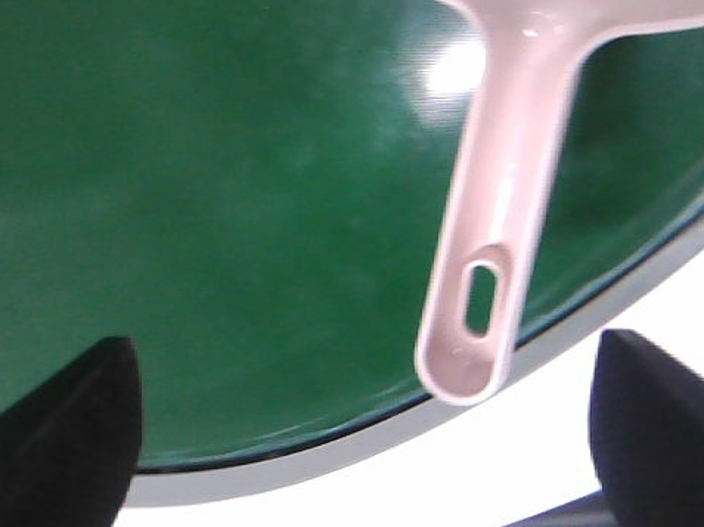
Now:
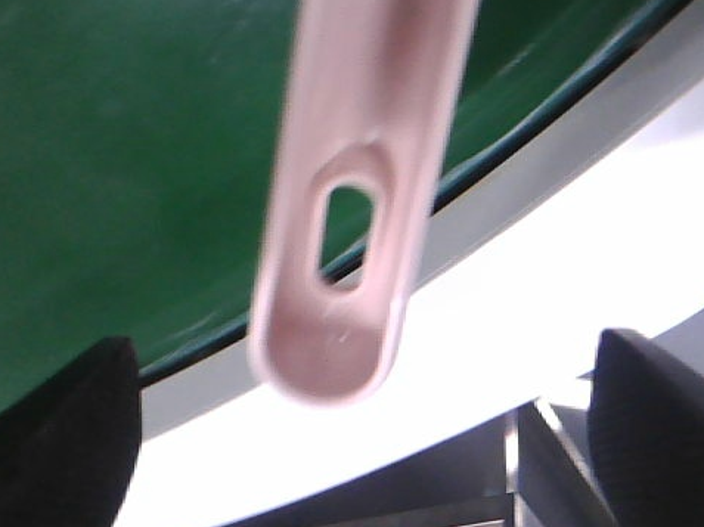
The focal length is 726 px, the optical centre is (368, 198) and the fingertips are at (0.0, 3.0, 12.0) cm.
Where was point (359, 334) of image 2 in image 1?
[481, 363]
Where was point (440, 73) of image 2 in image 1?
[527, 206]
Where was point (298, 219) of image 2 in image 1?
[452, 279]
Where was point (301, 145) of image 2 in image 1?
[456, 234]
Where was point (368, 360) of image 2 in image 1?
[484, 378]
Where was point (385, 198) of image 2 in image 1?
[504, 277]
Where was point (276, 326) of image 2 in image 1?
[434, 346]
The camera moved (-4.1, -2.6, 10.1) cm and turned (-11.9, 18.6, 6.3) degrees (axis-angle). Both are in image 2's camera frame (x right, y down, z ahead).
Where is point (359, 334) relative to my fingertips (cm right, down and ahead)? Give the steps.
Same point in image 1: (481, 363)
Lens distortion: small
With the camera's turn undone = (481, 363) rotated by (11.9, -18.6, -6.3) degrees = (252, 208)
Shift in y = 208 - 334 = -126 px
Pixels from centre = 208 - 198 = 10 px
Depth = (focal length × move down - pixels from centre × move ahead) / shift = (726 × (-2.6) - 10 × 10.1) / (-126) = (-1887.6 - 101) / (-126) = -1988.6 / (-126) = 15.8 cm
Right of the camera = (x - centre x) × depth / focal length = (359 - 368) × 15.8 / 726 = -0.2 cm
Down from the camera = (y - centre y) × depth / focal length = (334 - 198) × 15.8 / 726 = 3.0 cm
From the fingertips = (right, down, depth) - fingertips = (-0.2, 3.0, 15.8) - (0.0, 3.0, 12.0) = (-0.2, 0.0, 3.8) cm
If I closed now, would that point be between the fingertips? no
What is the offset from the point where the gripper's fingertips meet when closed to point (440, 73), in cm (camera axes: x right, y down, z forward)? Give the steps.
Same point in image 1: (527, 206)
Lens distortion: small
With the camera's turn undone = (527, 206) rotated by (11.9, -18.6, -6.3) degrees = (280, 49)
Shift in x = 280 - 440 = -160 px
Pixels from centre = 280 - 368 = -88 px
Depth = (focal length × move right - pixels from centre × move ahead) / shift = (726 × (-4.1) - (-88) × 10.1) / (-160) = (-2976.6 - (-888.8)) / (-160) = -2087.8 / (-160) = 13.0 cm
Right of the camera = (x - centre x) × depth / focal length = (440 - 368) × 13.0 / 726 = 1.3 cm
Down from the camera = (y - centre y) × depth / focal length = (73 - 198) × 13.0 / 726 = -2.2 cm
From the fingertips = (right, down, depth) - fingertips = (1.3, -2.2, 13.0) - (0.0, 3.0, 12.0) = (1.3, -5.2, 1.0) cm
If I closed now, would that point be between the fingertips? no
